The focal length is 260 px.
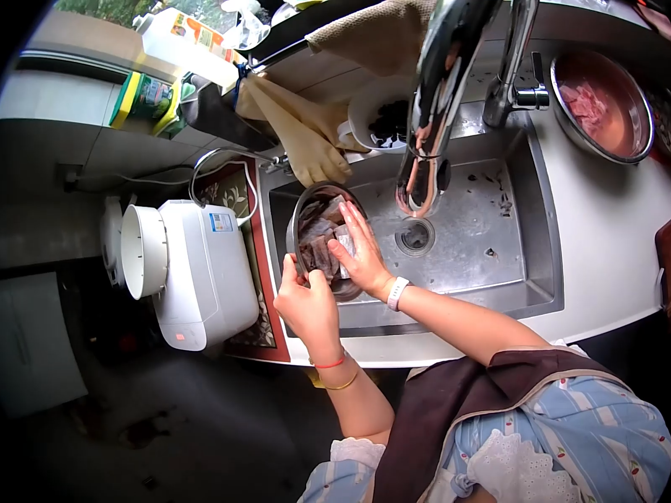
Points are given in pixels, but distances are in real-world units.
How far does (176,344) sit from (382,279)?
534 mm

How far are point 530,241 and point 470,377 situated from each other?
444 mm

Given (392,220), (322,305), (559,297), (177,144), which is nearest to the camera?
(322,305)

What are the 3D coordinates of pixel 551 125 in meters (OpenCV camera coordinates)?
(0.424, -0.258, 0.334)

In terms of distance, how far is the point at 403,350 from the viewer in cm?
52.9

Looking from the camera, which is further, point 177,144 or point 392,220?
point 392,220

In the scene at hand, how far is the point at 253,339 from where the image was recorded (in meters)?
0.689

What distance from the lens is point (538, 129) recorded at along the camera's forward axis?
1.148 ft

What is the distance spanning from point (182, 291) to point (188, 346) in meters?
0.137

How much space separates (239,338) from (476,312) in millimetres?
661

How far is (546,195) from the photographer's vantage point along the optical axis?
0.361 metres

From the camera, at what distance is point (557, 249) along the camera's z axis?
359 millimetres

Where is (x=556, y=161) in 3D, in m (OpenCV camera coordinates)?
(0.422, -0.178, 0.341)

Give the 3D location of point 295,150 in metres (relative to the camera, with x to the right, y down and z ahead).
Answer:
(-0.083, -0.198, 0.481)

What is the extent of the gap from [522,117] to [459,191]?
272mm

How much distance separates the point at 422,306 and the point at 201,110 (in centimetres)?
53.0

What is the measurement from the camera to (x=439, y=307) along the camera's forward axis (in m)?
0.322

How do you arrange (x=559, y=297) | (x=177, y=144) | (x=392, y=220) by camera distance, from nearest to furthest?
(x=559, y=297)
(x=177, y=144)
(x=392, y=220)

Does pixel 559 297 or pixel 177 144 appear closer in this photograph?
pixel 559 297

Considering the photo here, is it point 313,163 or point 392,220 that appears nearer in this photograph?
point 313,163

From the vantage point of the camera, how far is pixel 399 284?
0.376 m

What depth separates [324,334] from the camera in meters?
0.299

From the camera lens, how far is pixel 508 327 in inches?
9.91
